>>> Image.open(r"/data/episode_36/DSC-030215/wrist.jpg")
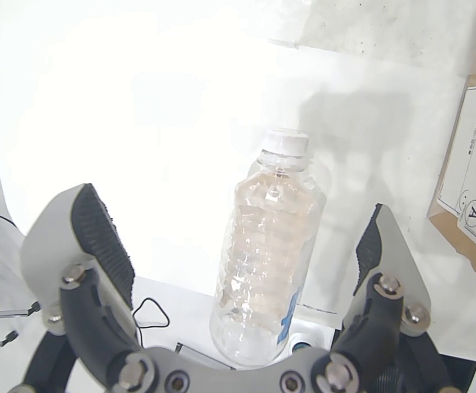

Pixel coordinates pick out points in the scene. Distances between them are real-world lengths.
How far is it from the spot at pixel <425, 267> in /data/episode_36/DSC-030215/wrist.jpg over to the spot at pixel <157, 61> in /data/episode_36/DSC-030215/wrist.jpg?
Approx. 26.6 cm

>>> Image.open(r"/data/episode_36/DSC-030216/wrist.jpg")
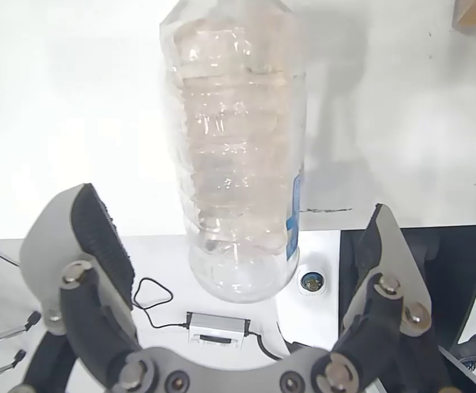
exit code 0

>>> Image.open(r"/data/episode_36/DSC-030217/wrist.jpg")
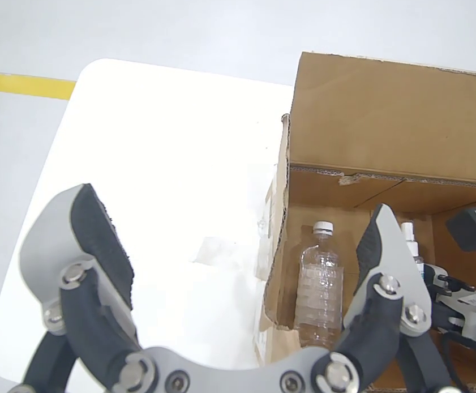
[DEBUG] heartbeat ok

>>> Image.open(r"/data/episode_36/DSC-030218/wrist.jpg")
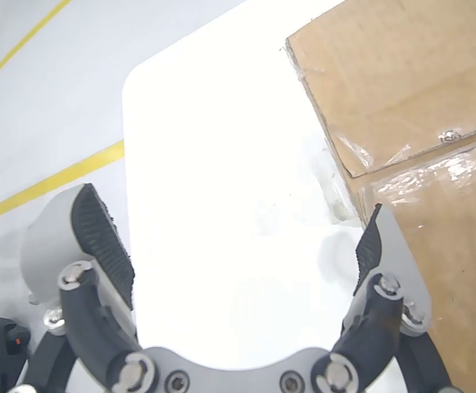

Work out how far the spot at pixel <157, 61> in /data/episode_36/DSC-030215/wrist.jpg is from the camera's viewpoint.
Approx. 20.4 cm

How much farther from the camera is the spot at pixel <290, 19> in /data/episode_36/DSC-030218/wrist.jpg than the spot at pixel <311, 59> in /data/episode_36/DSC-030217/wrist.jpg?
12.2 cm

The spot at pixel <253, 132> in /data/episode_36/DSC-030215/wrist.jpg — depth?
Approx. 20.6 cm

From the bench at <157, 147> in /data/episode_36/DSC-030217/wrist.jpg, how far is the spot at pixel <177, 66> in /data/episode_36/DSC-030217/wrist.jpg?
Approx. 90.6 cm

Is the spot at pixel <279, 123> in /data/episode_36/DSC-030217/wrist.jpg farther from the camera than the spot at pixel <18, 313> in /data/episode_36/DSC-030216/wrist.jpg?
No

